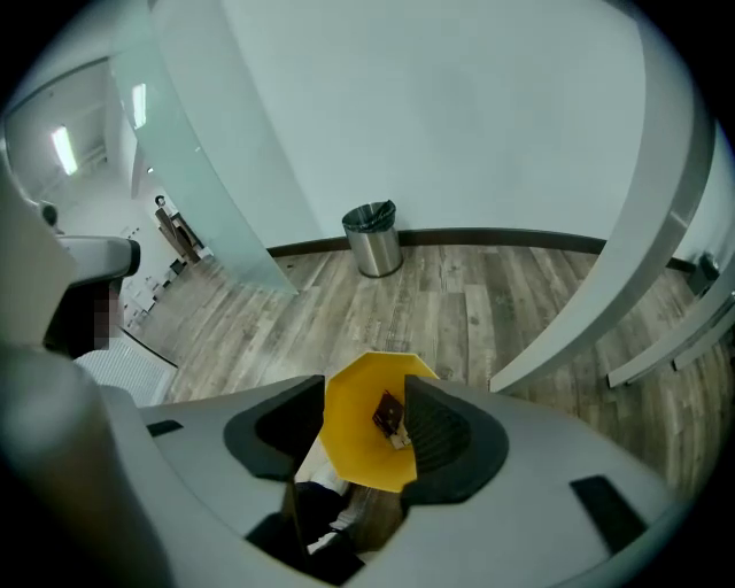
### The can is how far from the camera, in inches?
29.4 inches or so.

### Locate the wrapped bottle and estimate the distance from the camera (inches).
I can't find the wrapped bottle in this picture.

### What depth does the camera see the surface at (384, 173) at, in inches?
Approximately 28.2 inches.

